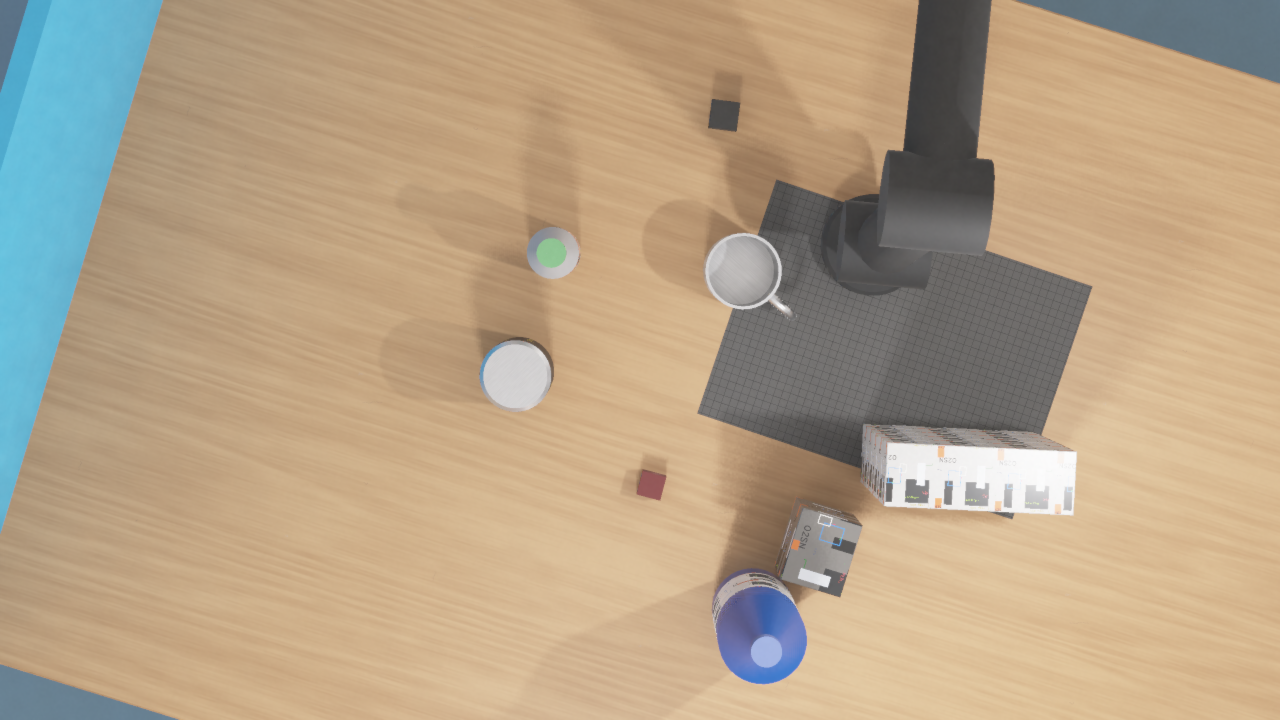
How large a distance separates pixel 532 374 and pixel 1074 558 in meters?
0.622

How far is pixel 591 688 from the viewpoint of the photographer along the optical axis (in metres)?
2.928

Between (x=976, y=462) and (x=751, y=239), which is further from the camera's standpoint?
(x=751, y=239)

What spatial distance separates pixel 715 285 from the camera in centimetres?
290.5

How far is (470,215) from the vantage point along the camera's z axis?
290.6cm

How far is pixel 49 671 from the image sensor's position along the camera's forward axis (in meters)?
2.926

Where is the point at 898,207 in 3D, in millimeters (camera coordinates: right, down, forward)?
(216, -128, 2275)

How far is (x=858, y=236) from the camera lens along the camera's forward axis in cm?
269.8

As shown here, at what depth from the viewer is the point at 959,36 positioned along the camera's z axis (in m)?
2.329

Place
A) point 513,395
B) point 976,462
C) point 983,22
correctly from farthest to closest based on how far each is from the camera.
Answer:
1. point 513,395
2. point 976,462
3. point 983,22

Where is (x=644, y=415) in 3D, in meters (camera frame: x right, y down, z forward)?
(0.005, 0.059, 2.915)

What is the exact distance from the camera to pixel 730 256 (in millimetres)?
2904

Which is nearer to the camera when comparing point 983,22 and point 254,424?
point 983,22

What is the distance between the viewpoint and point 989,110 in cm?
290.2

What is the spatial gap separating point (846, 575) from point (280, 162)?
74.4 cm

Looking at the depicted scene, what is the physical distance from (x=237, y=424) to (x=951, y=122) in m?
0.964

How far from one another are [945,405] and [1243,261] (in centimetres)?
35.4
